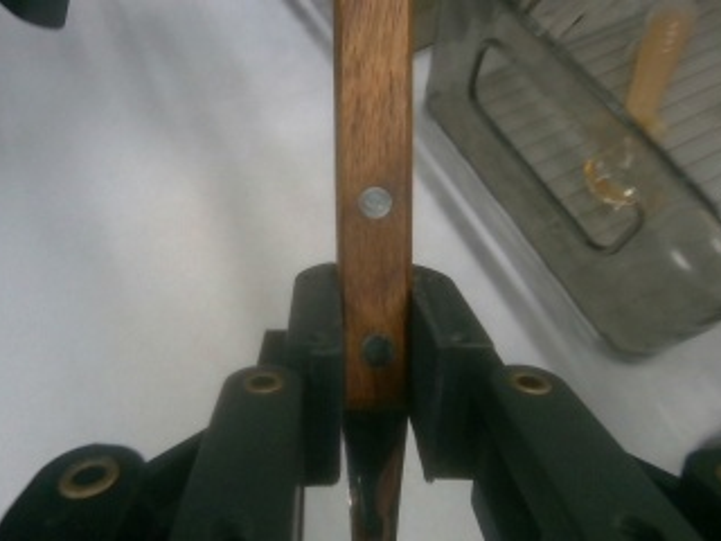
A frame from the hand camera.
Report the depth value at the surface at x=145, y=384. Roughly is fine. 7 inches
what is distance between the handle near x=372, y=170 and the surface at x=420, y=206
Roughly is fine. 6 inches
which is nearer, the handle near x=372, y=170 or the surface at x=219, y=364 the handle near x=372, y=170
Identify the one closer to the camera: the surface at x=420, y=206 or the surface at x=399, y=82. the surface at x=399, y=82
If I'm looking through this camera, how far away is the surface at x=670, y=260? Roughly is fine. 6 inches
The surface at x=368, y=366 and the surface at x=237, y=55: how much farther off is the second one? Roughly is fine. 7 inches
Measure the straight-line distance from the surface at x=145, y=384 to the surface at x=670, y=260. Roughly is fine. 7 inches
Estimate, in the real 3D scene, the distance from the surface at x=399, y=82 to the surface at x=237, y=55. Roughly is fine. 8 inches
